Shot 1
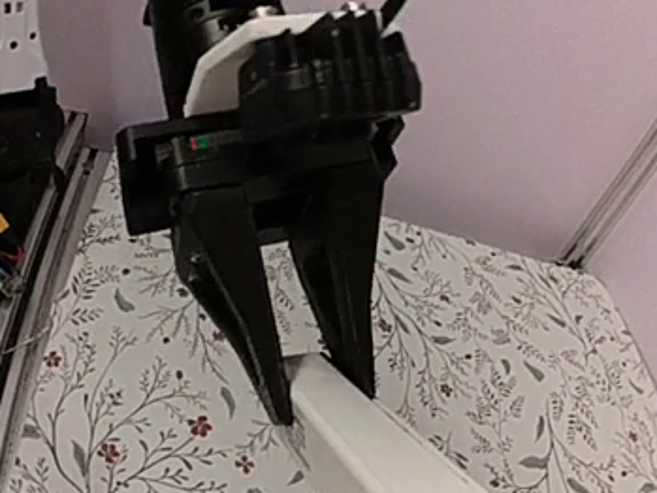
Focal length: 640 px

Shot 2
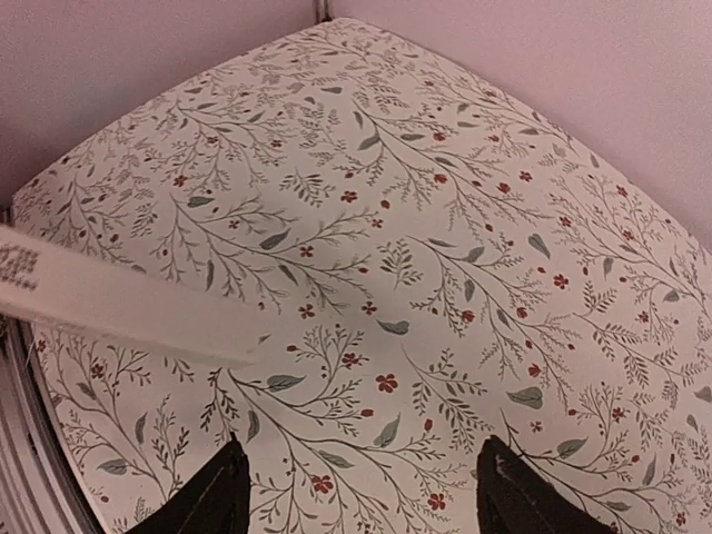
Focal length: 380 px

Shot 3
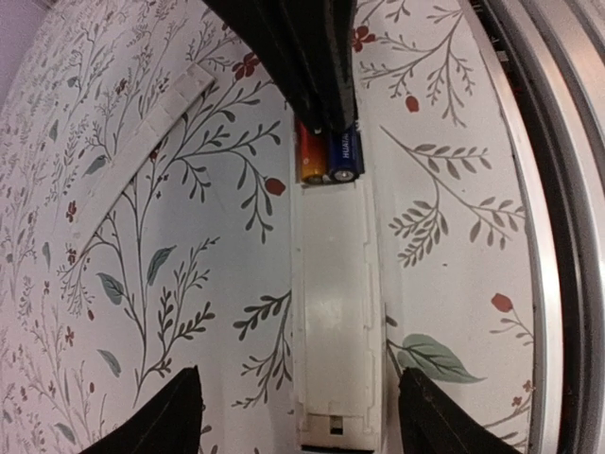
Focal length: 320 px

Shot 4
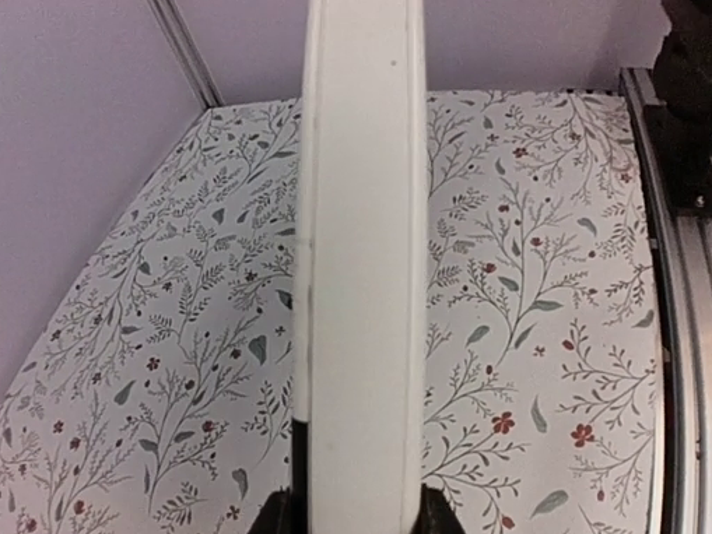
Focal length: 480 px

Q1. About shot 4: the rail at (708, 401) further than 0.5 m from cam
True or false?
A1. false

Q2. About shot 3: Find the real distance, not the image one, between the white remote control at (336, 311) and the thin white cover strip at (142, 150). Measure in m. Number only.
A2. 0.154

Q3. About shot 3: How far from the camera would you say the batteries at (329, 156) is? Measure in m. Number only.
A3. 0.105

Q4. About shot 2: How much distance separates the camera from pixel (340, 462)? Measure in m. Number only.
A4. 0.262

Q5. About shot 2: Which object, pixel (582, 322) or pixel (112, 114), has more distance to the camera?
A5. pixel (112, 114)

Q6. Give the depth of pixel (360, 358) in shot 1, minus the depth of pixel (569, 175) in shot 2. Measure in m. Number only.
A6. -0.208

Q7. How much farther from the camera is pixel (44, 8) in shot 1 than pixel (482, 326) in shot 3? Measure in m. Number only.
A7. 0.537

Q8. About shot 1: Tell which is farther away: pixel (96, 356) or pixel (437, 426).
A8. pixel (437, 426)

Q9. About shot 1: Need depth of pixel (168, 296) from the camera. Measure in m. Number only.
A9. 0.569

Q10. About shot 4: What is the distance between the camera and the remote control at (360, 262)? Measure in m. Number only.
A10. 0.084

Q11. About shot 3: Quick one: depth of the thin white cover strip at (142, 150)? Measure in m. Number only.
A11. 0.179

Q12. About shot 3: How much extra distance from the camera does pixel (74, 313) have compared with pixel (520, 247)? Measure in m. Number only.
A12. 0.081

